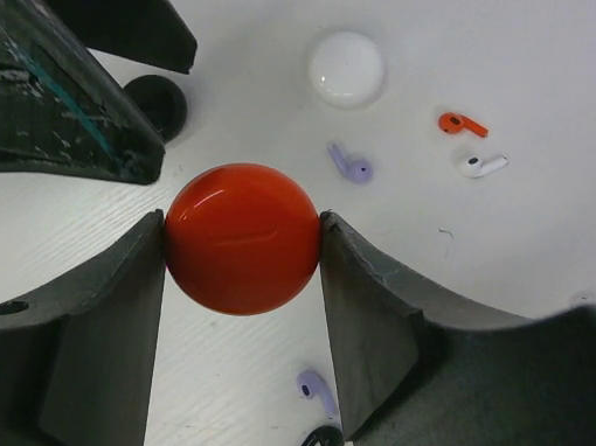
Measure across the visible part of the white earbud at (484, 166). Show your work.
Actual size ≈ 3.0 cm
Edge pixels: (456, 166), (505, 166)
Apparent size = 505 - 456 = 49 px
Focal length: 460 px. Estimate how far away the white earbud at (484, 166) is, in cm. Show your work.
Depth = focal length × actual size / apparent size = 460 × 3.0 / 49 = 28.2 cm
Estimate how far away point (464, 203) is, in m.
0.290
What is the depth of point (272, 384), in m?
0.283
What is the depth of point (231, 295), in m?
0.138
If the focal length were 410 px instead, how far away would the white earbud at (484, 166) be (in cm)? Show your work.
Depth = focal length × actual size / apparent size = 410 × 3.0 / 49 = 25.1 cm
